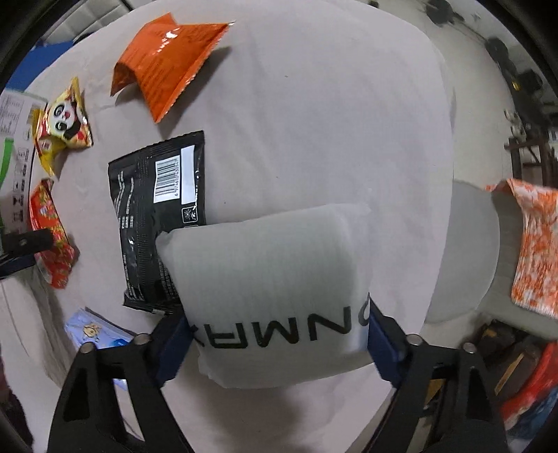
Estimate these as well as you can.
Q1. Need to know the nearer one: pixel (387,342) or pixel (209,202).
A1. pixel (387,342)

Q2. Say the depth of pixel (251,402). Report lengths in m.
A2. 0.135 meters

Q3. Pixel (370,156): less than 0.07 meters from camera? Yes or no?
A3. no

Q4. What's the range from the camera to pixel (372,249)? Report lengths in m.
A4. 0.115 meters

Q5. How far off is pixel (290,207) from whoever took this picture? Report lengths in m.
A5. 0.113 meters

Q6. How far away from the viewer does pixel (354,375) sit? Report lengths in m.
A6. 0.127 meters

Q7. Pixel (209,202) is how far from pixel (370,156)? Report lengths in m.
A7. 0.095 meters

